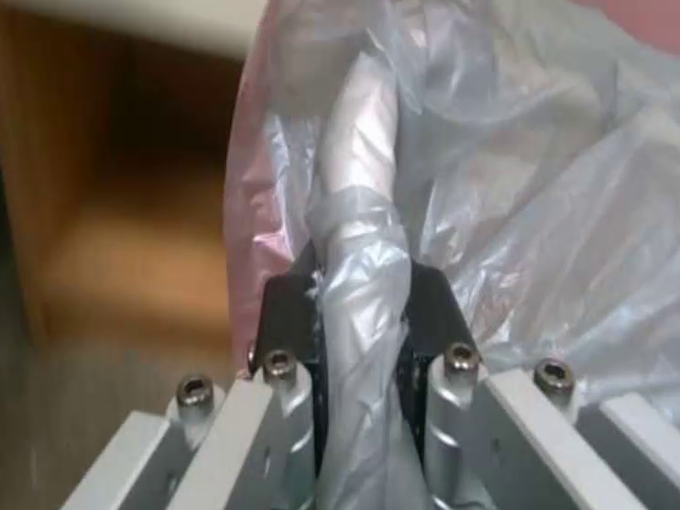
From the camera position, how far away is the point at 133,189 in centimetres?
54.1

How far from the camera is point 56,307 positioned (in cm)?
42.9

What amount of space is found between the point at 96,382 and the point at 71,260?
98 mm

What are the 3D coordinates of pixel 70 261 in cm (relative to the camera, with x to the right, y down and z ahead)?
(-28.1, 0.6, 44.5)

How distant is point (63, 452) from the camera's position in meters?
0.403

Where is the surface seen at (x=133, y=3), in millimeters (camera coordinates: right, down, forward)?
(-140, -128, 287)

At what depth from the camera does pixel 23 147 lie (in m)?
0.338

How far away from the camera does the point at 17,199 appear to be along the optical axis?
0.350 m

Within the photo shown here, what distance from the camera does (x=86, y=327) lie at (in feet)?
1.446

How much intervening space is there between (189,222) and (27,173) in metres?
0.201

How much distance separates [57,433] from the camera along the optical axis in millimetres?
409

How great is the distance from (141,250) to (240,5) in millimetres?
276

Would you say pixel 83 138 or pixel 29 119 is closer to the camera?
pixel 29 119

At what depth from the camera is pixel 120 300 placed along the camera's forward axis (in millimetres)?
441

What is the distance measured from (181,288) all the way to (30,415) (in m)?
0.166

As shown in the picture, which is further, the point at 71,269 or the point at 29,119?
the point at 71,269

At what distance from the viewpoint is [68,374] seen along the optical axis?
0.441 m

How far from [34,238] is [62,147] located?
73 mm

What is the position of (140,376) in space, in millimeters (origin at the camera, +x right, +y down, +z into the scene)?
(-209, 96, 457)

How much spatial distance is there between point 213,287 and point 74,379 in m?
0.154
